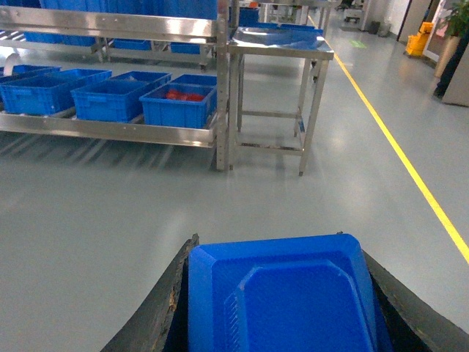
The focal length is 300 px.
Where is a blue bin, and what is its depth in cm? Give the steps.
Position in the image: (162, 111)
Edge pixels: (142, 102), (212, 108)
Span in the image = √((212 - 142)² + (108 - 102)²) = 70 px
Real span ≈ 39.5 cm
Depth = focal length × real span / span in the image = 300 × 39.5 / 70 = 169.3 cm
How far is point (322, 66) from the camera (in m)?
1.541
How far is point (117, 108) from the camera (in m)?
1.676
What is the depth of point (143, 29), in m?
1.354
